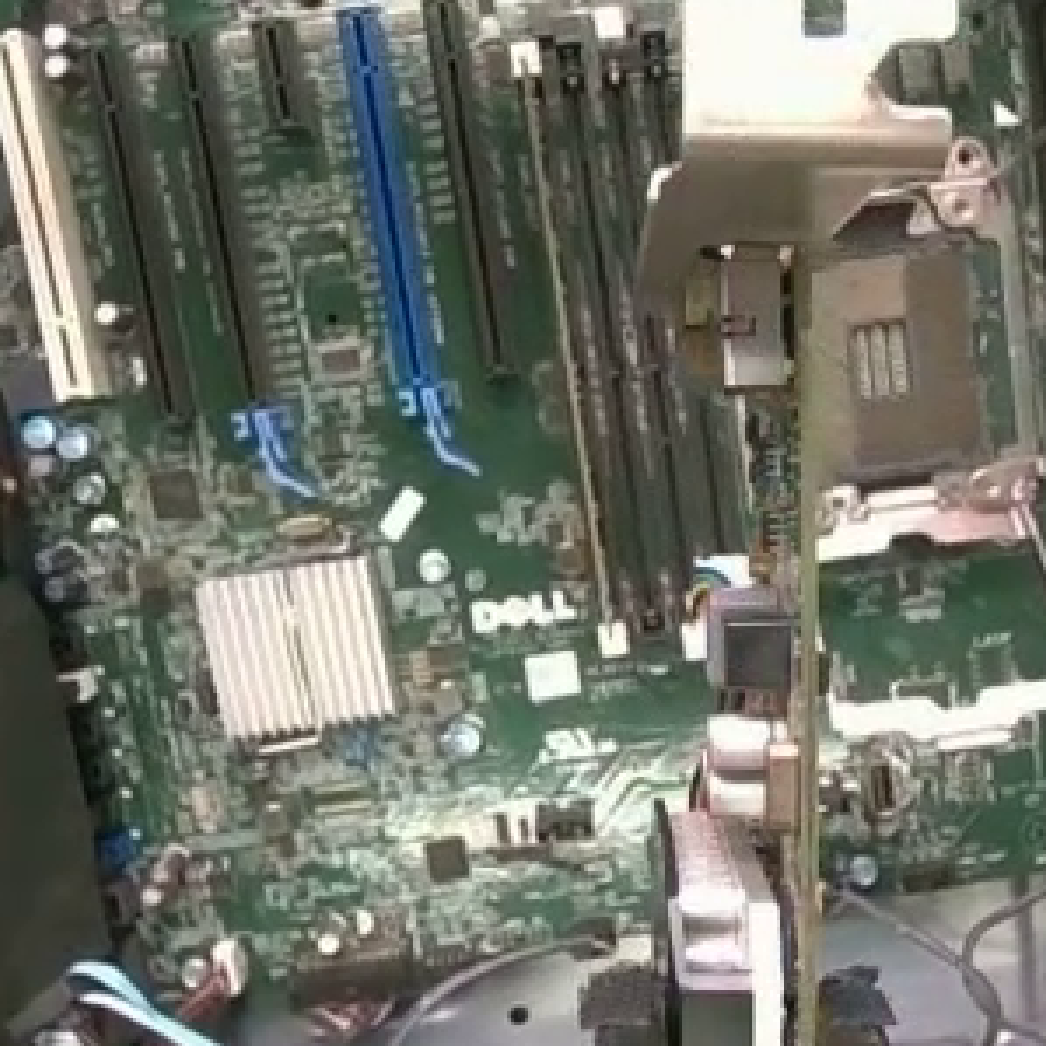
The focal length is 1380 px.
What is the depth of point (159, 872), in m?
0.355
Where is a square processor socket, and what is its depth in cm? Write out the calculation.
Position in the image: (893, 320)
Edges: (876, 261), (902, 483)
Size in the image = sqrt((902 - 876)**2 + (483 - 261)**2) = 224 px
True size ~ 5.7 cm
Distance from the camera = focal length * true size / size in the image = 1380 * 5.7 / 224 = 35.1 cm
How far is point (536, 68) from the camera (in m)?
0.318
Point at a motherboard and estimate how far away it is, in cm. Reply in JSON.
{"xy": [295, 127], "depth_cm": 33.4}
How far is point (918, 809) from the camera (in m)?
0.374
